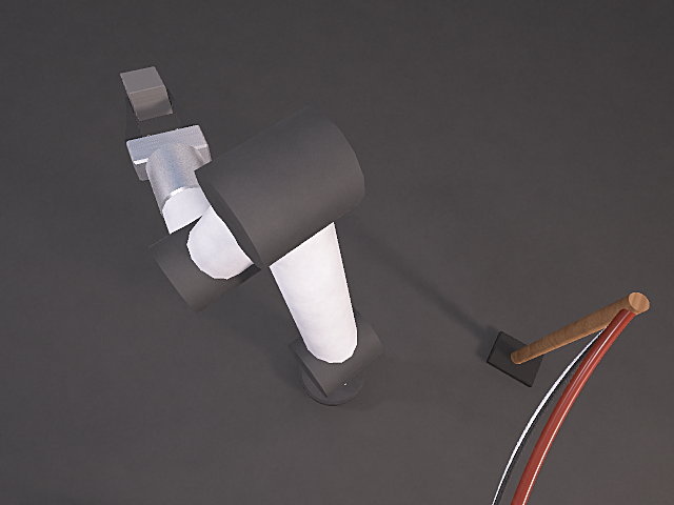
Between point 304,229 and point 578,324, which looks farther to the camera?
point 578,324

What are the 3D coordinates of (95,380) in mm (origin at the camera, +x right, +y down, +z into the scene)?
(-400, 212, 681)

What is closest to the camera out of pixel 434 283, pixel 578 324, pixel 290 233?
pixel 290 233

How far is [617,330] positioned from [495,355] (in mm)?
279

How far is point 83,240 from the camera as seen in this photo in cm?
78.9

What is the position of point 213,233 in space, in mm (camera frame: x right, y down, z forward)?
(-101, -16, 336)

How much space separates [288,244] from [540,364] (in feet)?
2.017

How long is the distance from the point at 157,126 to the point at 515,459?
0.913 metres

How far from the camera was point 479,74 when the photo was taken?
101.3 centimetres

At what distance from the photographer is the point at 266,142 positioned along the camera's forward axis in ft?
0.885

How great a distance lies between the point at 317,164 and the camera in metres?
0.269

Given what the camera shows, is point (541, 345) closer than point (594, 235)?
Yes

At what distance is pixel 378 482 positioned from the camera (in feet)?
2.067

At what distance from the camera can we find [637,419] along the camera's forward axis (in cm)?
68.0

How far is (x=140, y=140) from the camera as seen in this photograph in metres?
0.491

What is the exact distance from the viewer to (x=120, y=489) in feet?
2.020

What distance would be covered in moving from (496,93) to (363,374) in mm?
746

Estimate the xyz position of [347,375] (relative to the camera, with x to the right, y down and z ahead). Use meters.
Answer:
(0.012, 0.149, 0.498)

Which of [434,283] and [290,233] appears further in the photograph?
[434,283]

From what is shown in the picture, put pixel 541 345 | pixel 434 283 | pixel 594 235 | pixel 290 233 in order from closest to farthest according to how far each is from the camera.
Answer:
pixel 290 233 → pixel 541 345 → pixel 434 283 → pixel 594 235

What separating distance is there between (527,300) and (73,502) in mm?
809

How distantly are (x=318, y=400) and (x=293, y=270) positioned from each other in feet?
1.260

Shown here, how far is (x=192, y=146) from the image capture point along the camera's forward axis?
486mm
